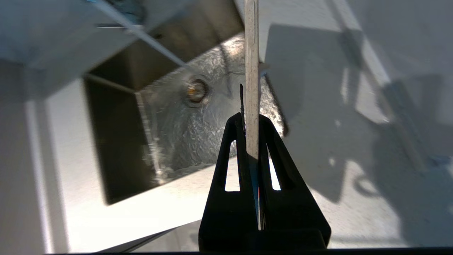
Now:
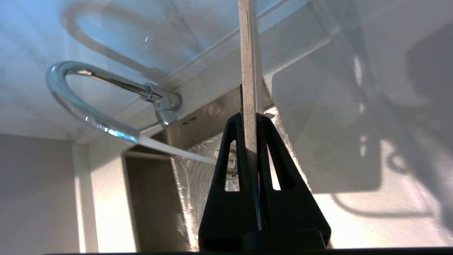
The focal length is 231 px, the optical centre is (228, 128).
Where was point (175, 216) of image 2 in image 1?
[140, 147]
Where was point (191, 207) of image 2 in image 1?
[157, 139]
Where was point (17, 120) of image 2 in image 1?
out of view
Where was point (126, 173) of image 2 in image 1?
[87, 96]
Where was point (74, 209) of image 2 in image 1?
[28, 135]
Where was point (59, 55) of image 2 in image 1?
out of view
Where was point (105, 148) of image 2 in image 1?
[62, 72]
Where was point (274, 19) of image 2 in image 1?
out of view
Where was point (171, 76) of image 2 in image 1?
out of view
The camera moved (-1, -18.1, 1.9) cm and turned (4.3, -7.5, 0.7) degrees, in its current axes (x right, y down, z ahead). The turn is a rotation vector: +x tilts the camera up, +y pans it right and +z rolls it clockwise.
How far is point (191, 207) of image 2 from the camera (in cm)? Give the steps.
In image 1: (157, 139)
Lens distortion: small
Corrected for the turn = (157, 139) rotated by (-4.3, 7.5, -0.7) degrees = (189, 157)
Disparity in y = 157 - 207 = -50 px
Pixels from centre = 157 - 128 = 29 px
Depth = (focal length * move down - pixels from centre * move ahead) / disparity = (231 * (-18.1) - 29 * 1.9) / (-50) = (-4181.1 - 55.1) / (-50) = -4236.2 / (-50) = 84.7 cm
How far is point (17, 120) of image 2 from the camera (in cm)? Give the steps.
In image 1: out of view, so can't triangulate
Depth: about 58.3 cm
